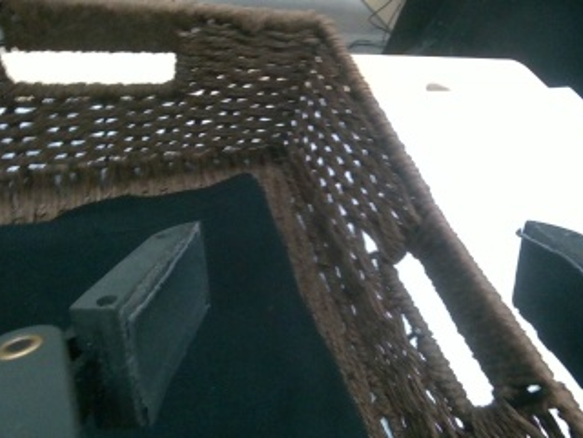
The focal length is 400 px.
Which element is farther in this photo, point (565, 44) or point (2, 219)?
point (565, 44)

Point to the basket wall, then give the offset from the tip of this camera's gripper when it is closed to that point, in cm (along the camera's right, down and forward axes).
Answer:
[347,165], offset (1.5, -4.0, 12.3)

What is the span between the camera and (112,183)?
27.3 cm

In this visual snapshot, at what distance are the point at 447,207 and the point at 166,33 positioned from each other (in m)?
0.267

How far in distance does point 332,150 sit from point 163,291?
0.189 meters

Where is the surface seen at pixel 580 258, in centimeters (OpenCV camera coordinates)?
(5.8, 0.8, 7.4)

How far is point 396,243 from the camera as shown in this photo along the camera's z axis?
0.661ft

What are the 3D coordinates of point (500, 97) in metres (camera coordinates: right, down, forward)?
(0.279, -0.162, 0.506)

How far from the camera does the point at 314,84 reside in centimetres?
26.0

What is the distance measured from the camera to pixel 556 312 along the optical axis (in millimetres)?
80

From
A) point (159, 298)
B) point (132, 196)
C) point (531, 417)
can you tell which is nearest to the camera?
point (159, 298)

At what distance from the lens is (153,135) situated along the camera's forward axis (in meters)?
0.272

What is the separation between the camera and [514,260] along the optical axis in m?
0.338

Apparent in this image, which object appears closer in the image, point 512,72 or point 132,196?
point 132,196

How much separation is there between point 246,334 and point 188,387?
41 millimetres

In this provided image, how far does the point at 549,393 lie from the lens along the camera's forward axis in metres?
0.136

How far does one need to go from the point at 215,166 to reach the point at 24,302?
5.68 inches

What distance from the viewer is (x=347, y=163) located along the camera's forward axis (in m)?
0.235
